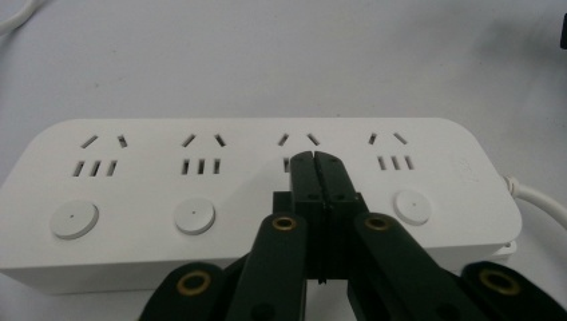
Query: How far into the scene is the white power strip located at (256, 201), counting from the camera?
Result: 11.2 cm
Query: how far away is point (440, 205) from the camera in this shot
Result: 11.6 cm
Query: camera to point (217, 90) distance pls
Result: 19.3 cm
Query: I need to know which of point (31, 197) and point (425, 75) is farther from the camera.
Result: point (425, 75)
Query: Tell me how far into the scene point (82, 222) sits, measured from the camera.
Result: 10.0 cm
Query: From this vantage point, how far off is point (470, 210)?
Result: 11.5 cm
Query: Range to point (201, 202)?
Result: 10.8 cm
